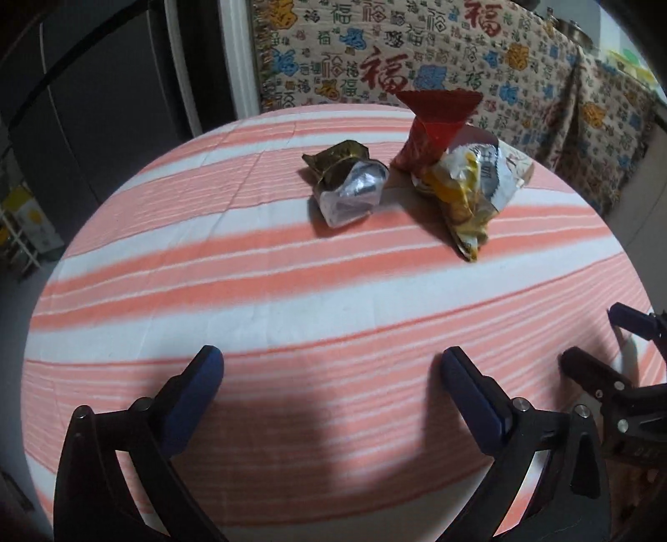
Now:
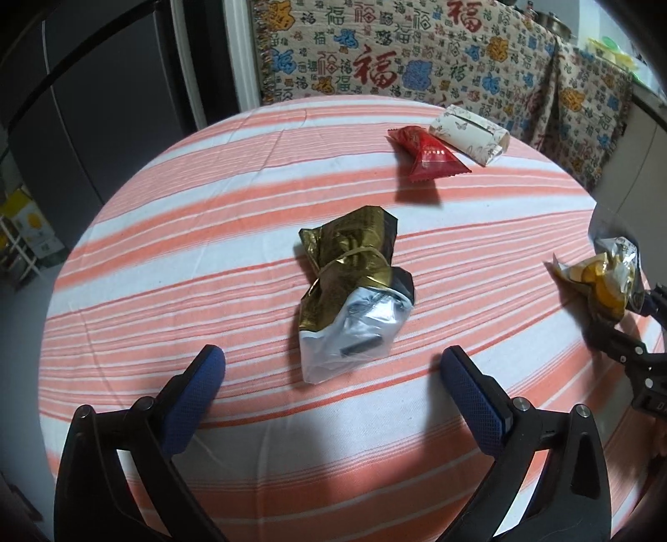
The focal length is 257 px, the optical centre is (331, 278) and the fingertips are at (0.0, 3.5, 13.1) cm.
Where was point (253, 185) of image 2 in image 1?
[214, 233]
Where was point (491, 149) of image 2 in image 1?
[515, 185]
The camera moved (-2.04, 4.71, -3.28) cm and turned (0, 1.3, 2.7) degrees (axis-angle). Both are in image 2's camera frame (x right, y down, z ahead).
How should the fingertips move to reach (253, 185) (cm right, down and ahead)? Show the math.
In image 1: (214, 233)
Lens distortion: too large to triangulate
Depth ≈ 18.0 cm
Right of the camera ≈ -5.9 cm
Down from the camera ≈ -7.1 cm
Offset = (right, down, depth) - fingertips = (-5.9, -7.1, 18.0) - (0.0, 3.5, 13.1) = (-5.9, -10.6, 4.9) cm
Is that point where the fingertips would close? no
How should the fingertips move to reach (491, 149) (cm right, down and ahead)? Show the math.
In image 1: (515, 185)
Lens distortion: too large to triangulate
Depth ≈ 19.8 cm
Right of the camera ≈ 16.2 cm
Down from the camera ≈ -13.1 cm
Offset = (right, down, depth) - fingertips = (16.2, -13.1, 19.8) - (0.0, 3.5, 13.1) = (16.2, -16.6, 6.7) cm
Is that point where the fingertips would close? no
